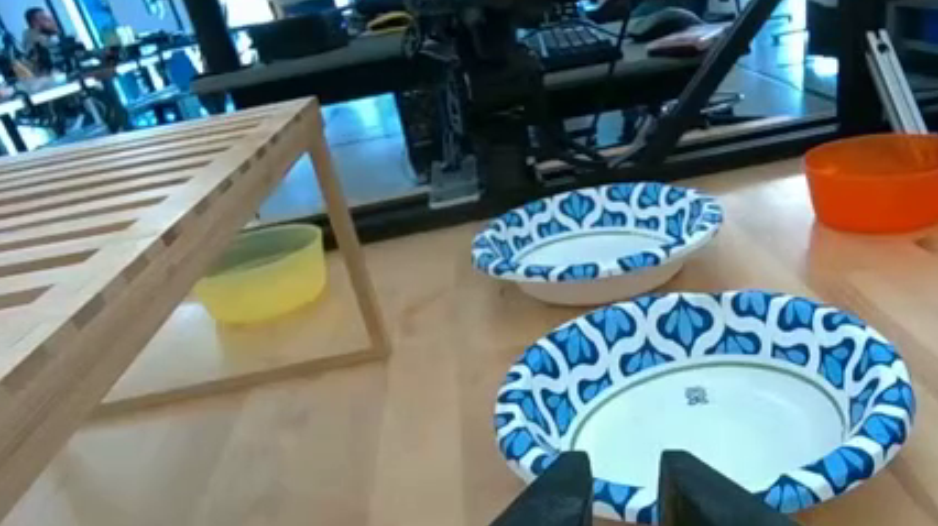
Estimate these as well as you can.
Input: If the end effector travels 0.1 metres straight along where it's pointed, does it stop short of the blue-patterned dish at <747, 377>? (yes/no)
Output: Yes
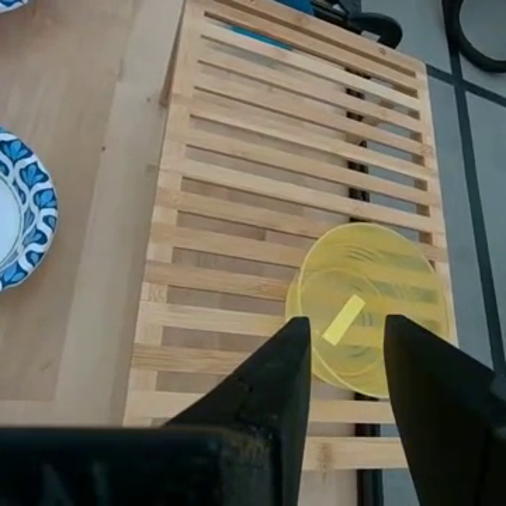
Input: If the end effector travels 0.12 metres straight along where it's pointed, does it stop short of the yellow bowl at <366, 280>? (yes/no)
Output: Yes
